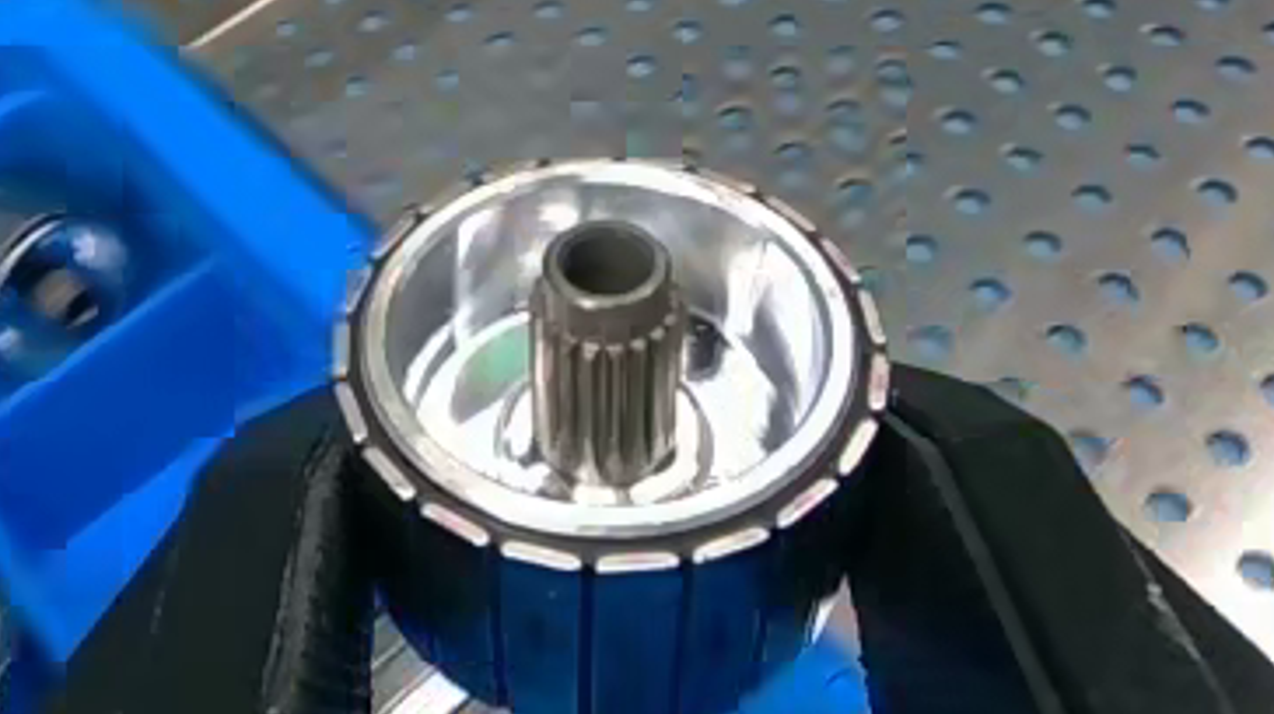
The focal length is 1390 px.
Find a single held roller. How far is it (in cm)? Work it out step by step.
Location: (607, 386)
Edges: (355, 441), (873, 441)
Size in pixels = 873 - 355 = 518 px
True size ~ 3.1 cm
Depth = focal length * true size / size in pixels = 1390 * 3.1 / 518 = 8.3 cm
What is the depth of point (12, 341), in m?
0.231
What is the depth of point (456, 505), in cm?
8.0
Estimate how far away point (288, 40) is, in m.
0.316
